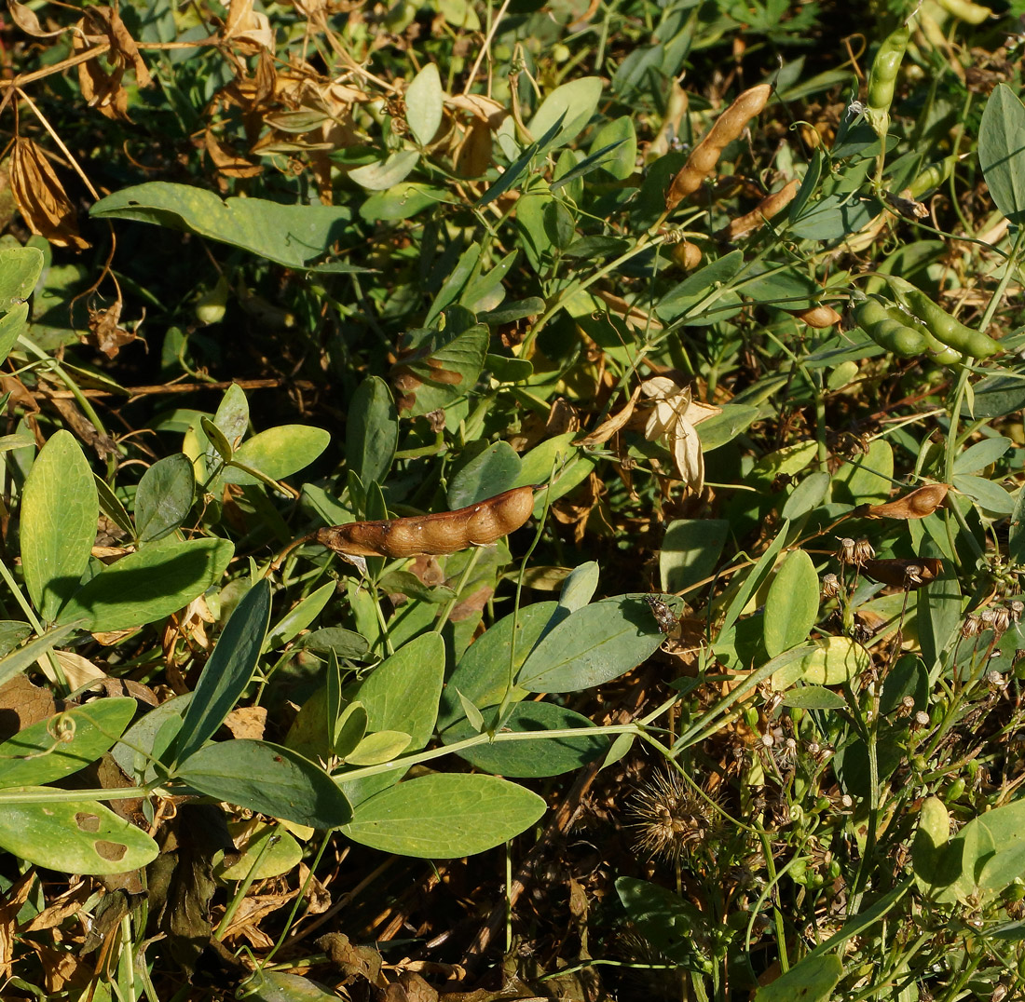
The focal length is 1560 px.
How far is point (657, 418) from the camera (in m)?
0.31
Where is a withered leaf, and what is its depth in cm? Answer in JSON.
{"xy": [42, 196], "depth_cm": 32.6}
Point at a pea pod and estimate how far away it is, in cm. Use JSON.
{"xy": [884, 79], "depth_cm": 30.8}
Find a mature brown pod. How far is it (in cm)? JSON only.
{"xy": [432, 528], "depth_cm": 26.0}
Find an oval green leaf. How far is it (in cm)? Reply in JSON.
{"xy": [444, 817], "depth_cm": 25.6}
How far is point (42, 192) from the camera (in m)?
0.33
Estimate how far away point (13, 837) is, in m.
0.24
